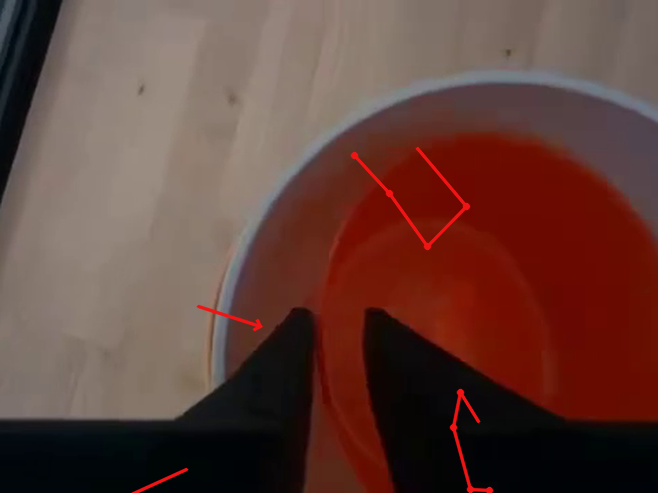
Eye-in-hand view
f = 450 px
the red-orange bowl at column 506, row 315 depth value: 16.8cm
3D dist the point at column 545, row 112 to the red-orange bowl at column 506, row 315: 7.4cm
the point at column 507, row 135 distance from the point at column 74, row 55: 32.5cm
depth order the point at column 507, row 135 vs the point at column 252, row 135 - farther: The point at column 252, row 135
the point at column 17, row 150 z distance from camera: 31.8cm
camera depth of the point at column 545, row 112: 13.1cm
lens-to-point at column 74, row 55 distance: 32.2cm
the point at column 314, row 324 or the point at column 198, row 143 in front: The point at column 314, row 324
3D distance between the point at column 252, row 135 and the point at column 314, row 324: 21.9cm
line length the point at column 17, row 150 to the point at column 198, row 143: 14.6cm
